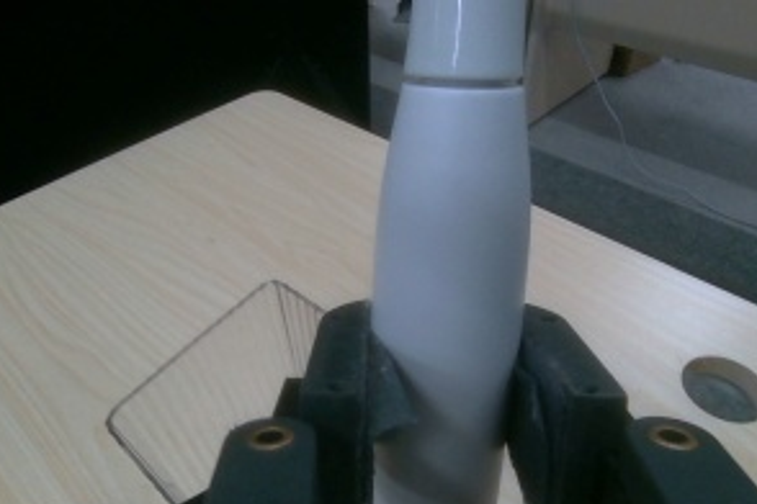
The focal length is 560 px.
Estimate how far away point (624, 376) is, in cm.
34.6
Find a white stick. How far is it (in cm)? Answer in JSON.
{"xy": [457, 186], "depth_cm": 7.8}
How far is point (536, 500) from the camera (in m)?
0.081
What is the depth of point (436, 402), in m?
0.087
